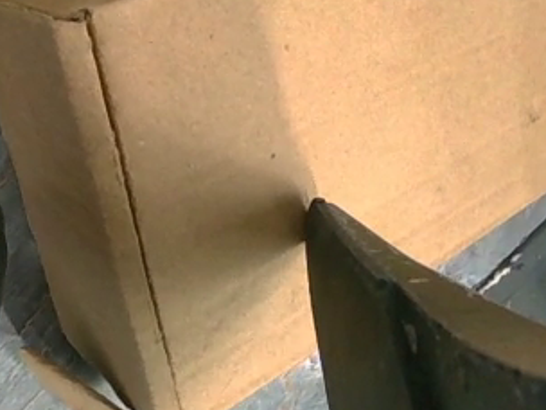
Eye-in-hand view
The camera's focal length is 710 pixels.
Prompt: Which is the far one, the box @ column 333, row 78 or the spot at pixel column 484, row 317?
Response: The box @ column 333, row 78

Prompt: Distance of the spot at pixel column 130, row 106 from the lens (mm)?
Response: 114 mm

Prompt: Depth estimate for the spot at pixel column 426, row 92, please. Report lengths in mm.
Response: 166 mm

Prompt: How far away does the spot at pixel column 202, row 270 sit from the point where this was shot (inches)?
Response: 5.4 in

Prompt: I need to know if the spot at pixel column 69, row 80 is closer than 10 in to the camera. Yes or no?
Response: Yes

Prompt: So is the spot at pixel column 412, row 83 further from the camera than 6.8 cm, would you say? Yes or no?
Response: Yes

